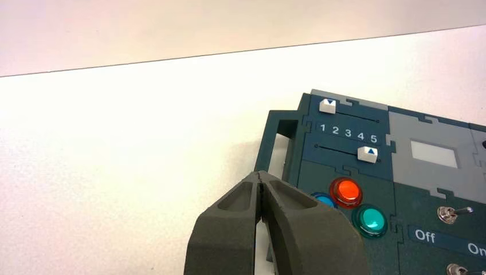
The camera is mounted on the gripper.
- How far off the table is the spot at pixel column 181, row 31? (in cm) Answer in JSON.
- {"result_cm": 5.7}
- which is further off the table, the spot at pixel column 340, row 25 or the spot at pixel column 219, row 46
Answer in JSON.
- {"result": "spot at pixel column 340, row 25"}
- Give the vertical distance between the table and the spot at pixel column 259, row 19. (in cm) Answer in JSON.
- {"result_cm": 6.5}
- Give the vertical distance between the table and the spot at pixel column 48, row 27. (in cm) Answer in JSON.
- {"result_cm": 8.4}
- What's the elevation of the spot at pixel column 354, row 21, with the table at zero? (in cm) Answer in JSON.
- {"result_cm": 4.8}
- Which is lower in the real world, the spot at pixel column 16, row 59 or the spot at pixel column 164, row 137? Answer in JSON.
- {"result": "spot at pixel column 164, row 137"}
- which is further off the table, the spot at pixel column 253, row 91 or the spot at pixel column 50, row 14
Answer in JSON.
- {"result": "spot at pixel column 50, row 14"}
